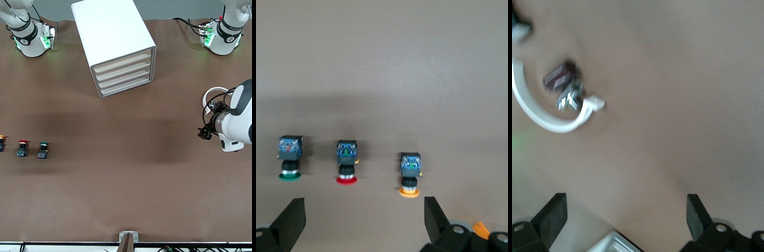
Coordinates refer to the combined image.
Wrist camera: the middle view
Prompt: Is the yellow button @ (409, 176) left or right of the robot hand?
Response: Right.

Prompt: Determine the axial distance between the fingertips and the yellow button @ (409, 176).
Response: About 20.0 cm.

